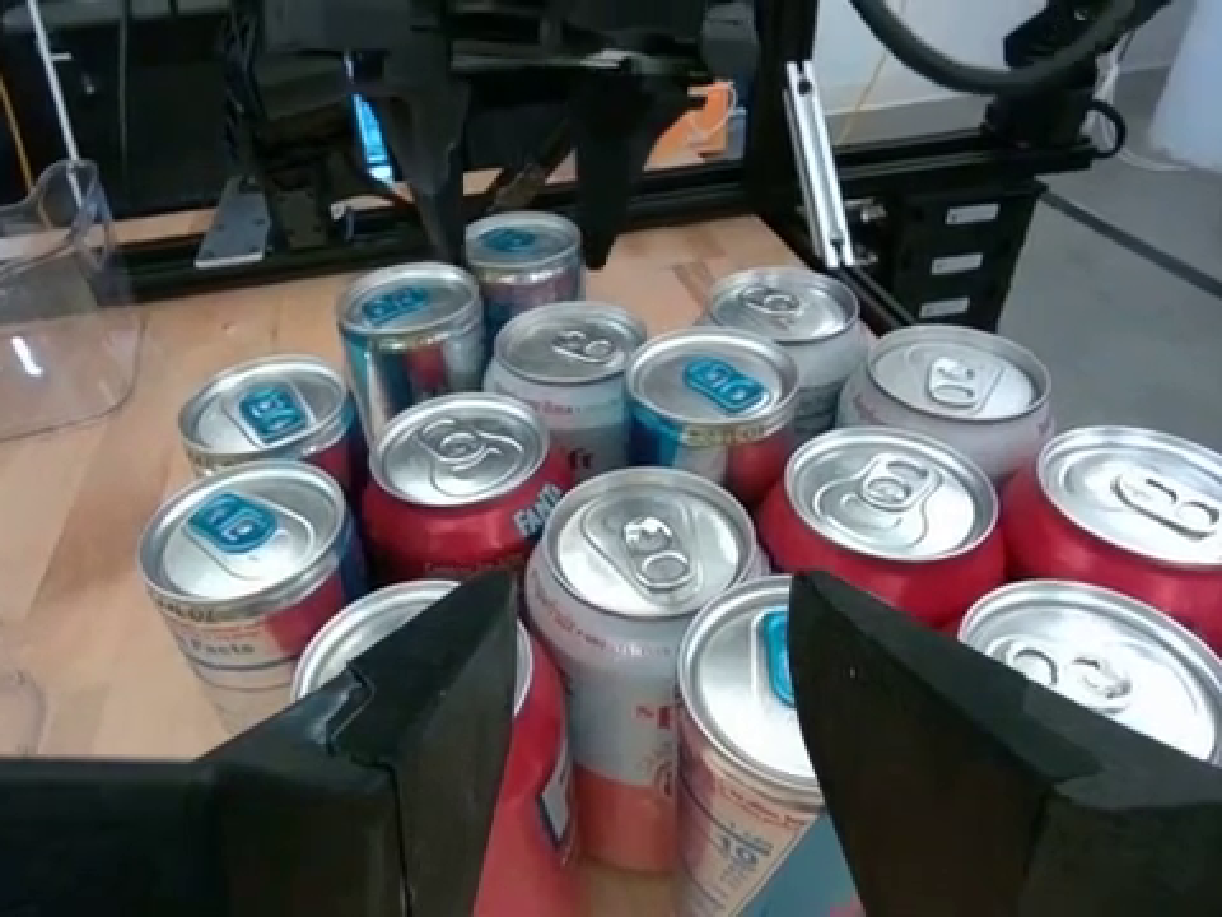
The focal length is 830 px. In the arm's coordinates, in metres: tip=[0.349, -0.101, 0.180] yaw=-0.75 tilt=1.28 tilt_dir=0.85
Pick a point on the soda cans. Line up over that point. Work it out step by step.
Soda cans: at (645, 546)
Going straight down, the gripper lands at: (634, 864)
Error right in the picture ~ 0.008 m
Error up in the picture ~ 0.079 m
Picture right, in the arm's axes = (cos(yaw), sin(yaw)) = (cos(-0.75), sin(-0.75)) = (0.732, -0.682)
Picture up, in the arm's axes = (-sin(yaw), cos(yaw)) = (0.682, 0.732)
Move = error right * picture right + error up * picture up = 0.008 * (0.732, -0.682) + 0.079 * (0.682, 0.732) = (0.060, 0.052) m
Target = tip + move = (0.349, -0.101) + (0.060, 0.052) = (0.409, -0.049) m
Length of the move = sqrt(0.060**2 + 0.052**2) = 0.079 m
Lined up before moving (within 0.02 m)? 0.079 >= 0.02, so no
